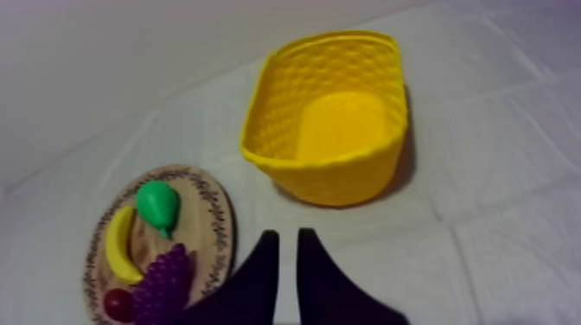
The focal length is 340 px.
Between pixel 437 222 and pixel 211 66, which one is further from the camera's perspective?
pixel 211 66

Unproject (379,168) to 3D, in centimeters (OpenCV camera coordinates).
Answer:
(7.9, 0.5, 33.2)

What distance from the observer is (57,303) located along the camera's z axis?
456 millimetres

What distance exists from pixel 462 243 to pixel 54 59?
0.787m

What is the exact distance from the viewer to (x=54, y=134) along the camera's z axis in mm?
674

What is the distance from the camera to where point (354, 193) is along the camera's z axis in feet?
1.193

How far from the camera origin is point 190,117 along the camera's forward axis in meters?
0.606

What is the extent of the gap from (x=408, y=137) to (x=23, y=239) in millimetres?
864

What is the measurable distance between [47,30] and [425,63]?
2.352 ft

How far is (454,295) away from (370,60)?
1.052 feet

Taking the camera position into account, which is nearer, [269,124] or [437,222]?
[437,222]

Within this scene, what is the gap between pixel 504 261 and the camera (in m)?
0.296

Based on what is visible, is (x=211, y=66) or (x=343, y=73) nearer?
(x=343, y=73)

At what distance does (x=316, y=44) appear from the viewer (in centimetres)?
44.9

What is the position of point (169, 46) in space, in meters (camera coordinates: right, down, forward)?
(-0.259, -0.232, 0.599)

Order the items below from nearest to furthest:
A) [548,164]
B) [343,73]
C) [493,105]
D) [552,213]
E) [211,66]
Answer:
[552,213] → [548,164] → [493,105] → [343,73] → [211,66]

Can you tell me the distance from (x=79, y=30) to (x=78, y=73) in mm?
104

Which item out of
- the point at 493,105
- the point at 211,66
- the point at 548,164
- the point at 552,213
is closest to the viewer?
the point at 552,213

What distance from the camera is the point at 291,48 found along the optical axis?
1.478 ft

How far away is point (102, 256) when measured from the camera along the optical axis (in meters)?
0.473

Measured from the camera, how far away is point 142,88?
0.652 meters

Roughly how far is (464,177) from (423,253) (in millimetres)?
108

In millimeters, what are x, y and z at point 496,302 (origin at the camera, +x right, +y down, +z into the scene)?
(198, 139, 275)
